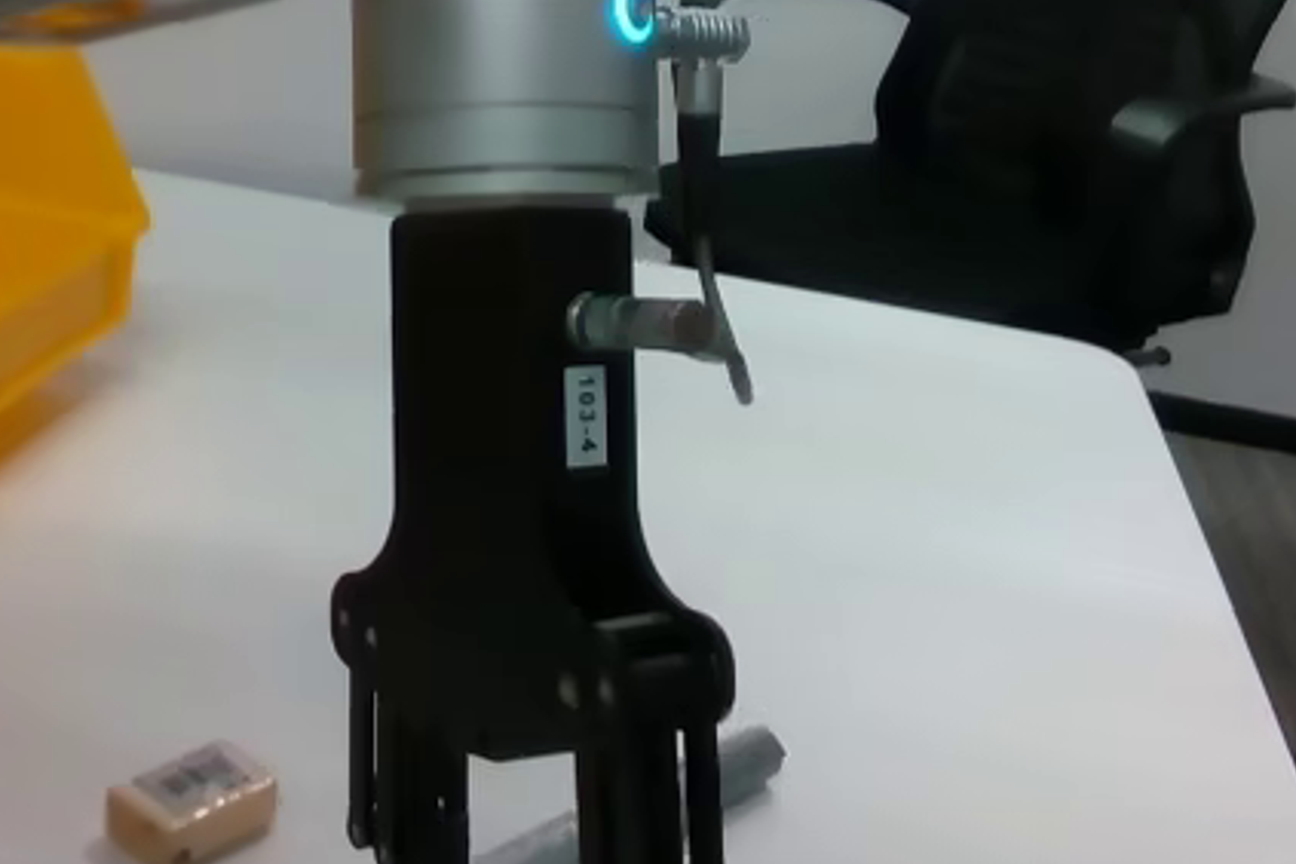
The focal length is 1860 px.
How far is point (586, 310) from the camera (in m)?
0.300
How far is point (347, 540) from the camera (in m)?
0.567
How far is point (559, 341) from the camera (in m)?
0.299
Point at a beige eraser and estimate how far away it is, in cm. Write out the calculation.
Position in the image: (206, 804)
Edges: (116, 845), (270, 775)
Apparent size = √((270 − 116)² + (845 − 775)²) = 169 px
Real size ≈ 3.6 cm
Distance = focal length × real size ÷ apparent size = 1860 × 3.6 ÷ 169 = 39.6 cm
